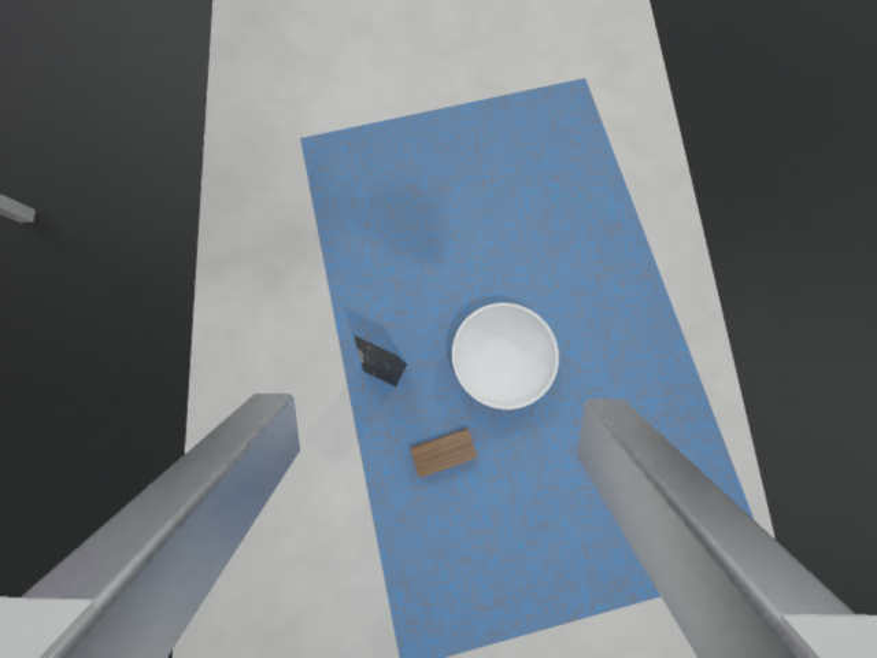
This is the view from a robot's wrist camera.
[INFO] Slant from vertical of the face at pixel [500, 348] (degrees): 90 degrees
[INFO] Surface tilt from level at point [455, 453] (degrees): 0 degrees
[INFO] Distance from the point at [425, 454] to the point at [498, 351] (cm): 15.7 cm
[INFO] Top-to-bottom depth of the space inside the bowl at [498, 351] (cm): 3.6 cm
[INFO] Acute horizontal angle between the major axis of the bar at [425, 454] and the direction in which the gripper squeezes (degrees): 19 degrees
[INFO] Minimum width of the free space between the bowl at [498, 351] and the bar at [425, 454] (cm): 3.9 cm
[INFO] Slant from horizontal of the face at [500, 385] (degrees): 28 degrees
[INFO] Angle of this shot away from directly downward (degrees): 11 degrees
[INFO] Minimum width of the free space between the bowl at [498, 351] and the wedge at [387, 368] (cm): 5.7 cm
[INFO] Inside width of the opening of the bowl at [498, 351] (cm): 12.0 cm
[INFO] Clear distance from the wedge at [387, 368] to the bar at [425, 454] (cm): 7.6 cm
